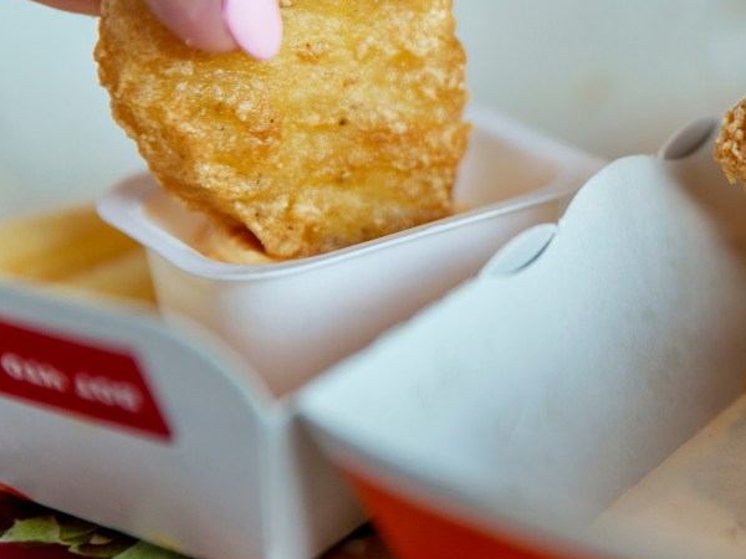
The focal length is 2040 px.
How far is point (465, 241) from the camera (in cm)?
22.8
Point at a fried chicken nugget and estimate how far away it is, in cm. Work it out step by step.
Pixel: (307, 99)
Edge pixels: (143, 153), (454, 31)
Size in pixels = √((454 − 143)² + (153 − 31)²) = 334 px
True size ≈ 3.7 cm
Distance from the camera = focal length × true size / size in pixels = 2040 × 3.7 / 334 = 22.6 cm
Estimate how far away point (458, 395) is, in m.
0.201
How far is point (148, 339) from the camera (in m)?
0.186
